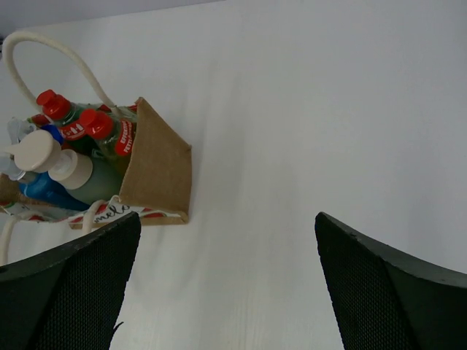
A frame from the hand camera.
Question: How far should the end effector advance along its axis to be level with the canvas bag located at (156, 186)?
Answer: 15.8 cm.

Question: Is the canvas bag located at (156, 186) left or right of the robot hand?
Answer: Left.

